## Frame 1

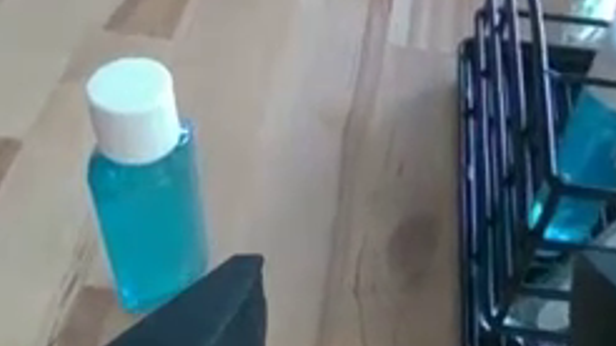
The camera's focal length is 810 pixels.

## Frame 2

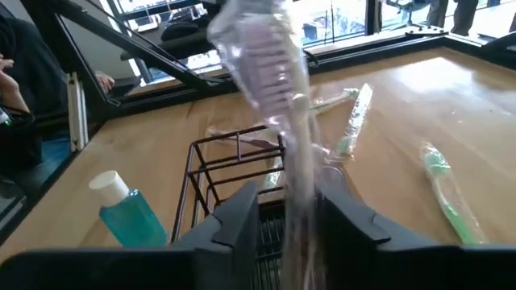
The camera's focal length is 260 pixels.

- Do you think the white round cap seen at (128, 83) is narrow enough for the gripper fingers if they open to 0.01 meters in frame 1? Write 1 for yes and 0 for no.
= 0
